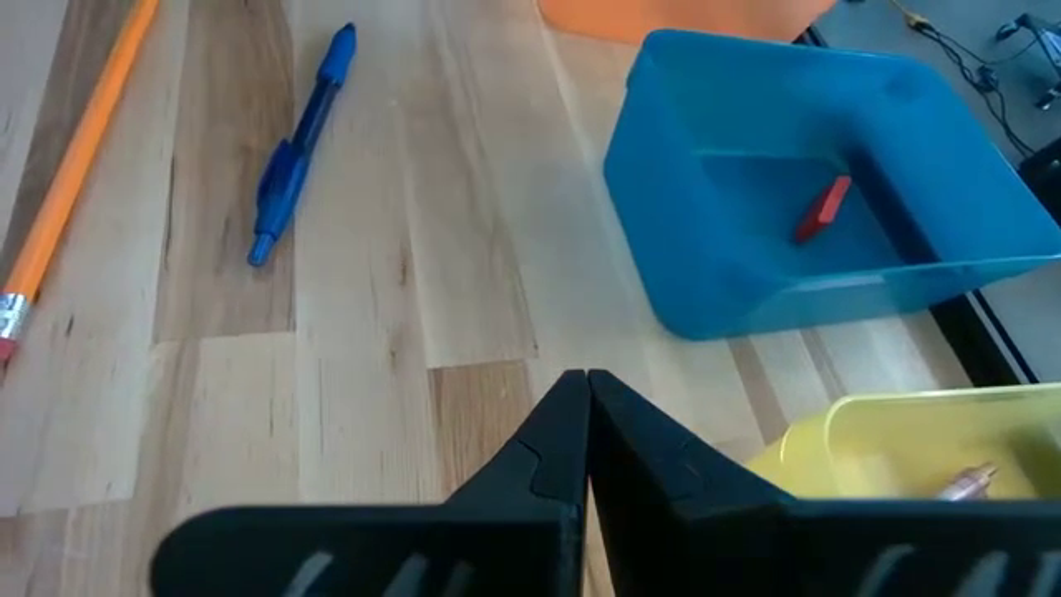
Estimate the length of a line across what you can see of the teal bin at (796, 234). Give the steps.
True size ≈ 19.4 cm
Edges: (612, 195), (992, 145)
Size in the image = √((992 − 612)² + (195 − 145)²) = 383 px
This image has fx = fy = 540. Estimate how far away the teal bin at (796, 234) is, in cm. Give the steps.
Depth = focal length × true size ÷ size in the image = 540 × 19.4 ÷ 383 = 27.4 cm
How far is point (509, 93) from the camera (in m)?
0.282
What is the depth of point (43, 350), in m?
0.164
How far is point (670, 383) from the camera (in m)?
0.225
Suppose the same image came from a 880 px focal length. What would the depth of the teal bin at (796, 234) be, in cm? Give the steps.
Depth = focal length × true size ÷ size in the image = 880 × 19.4 ÷ 383 = 44.6 cm
